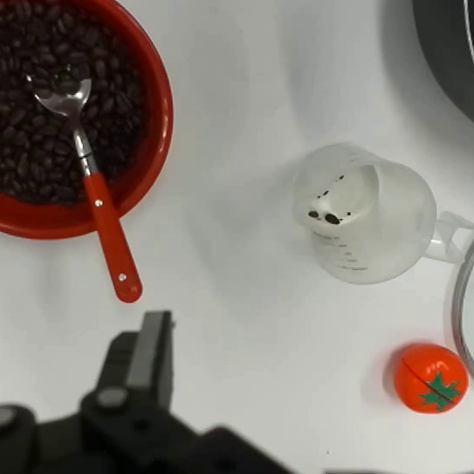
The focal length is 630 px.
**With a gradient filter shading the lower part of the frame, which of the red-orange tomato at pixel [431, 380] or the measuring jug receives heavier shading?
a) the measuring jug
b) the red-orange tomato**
b)

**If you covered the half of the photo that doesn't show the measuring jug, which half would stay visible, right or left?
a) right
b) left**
a)

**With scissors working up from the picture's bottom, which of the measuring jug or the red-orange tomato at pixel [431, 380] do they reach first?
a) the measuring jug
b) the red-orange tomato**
b)

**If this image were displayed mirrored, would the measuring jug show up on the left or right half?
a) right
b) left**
b)

